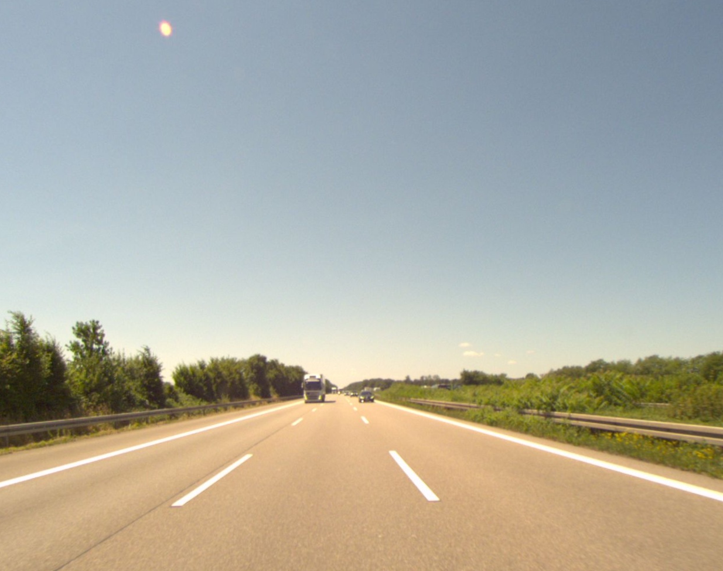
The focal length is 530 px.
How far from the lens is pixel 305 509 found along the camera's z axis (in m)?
6.93

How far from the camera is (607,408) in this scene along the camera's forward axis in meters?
15.2

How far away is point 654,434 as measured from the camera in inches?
418

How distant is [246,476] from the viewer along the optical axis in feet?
32.7

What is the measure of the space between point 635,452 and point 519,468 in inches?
98.2

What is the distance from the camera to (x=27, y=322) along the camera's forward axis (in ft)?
71.4

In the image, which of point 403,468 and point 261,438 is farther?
point 261,438

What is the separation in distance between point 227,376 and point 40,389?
38.0 m

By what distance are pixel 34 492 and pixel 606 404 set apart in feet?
48.7

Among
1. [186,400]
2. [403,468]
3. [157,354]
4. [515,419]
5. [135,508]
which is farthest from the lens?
[186,400]

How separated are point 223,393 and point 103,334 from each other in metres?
30.1

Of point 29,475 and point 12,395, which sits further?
point 12,395

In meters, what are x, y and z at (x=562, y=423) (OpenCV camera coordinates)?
(5.64, 3.91, 14.88)

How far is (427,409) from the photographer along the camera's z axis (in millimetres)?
35247

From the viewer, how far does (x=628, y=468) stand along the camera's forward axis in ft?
32.4

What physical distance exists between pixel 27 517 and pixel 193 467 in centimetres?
480

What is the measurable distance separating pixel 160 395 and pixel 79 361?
9.71 metres

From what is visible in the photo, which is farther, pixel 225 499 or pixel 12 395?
pixel 12 395

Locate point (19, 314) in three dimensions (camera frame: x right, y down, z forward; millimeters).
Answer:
(-14202, 1205, 21642)

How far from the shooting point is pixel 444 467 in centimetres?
1048

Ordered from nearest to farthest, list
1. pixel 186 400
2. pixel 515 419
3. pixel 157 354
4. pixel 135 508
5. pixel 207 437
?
1. pixel 135 508
2. pixel 515 419
3. pixel 207 437
4. pixel 157 354
5. pixel 186 400

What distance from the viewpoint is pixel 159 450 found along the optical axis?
1506 cm

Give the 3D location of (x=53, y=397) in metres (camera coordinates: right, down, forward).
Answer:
(-14.02, 5.05, 23.08)
